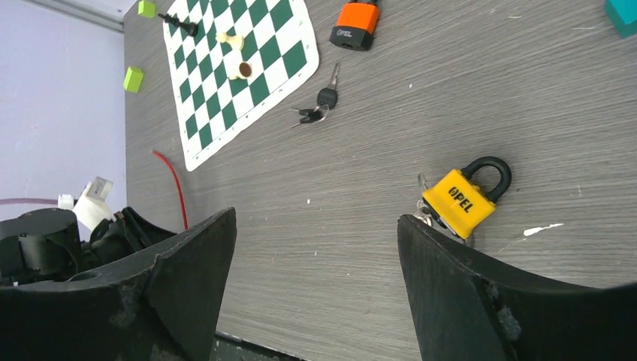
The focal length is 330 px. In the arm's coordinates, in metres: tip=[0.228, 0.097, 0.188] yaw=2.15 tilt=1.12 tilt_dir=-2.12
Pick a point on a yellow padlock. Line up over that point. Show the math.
Yellow padlock: at (457, 199)
Where the gripper would land: (438, 212)
Offset right in the picture ≈ 0.013 m
Offset up in the picture ≈ 0.011 m
Picture right, in the arm's axes = (cos(yaw), sin(yaw)) = (cos(2.15), sin(2.15)) = (-0.547, 0.837)
Picture up, in the arm's axes = (-sin(yaw), cos(yaw)) = (-0.837, -0.547)
Move = offset right · picture right + offset up · picture up = 0.013 · (-0.547, 0.837) + 0.011 · (-0.837, -0.547) = (-0.016, 0.005) m
Target = tip + move = (0.228, 0.097) + (-0.016, 0.005) = (0.212, 0.102) m
Distance to move = √((-0.016)² + 0.005²) = 0.017 m
Lined up to begin with (within 0.02 m)? 0.017 < 0.02, so yes
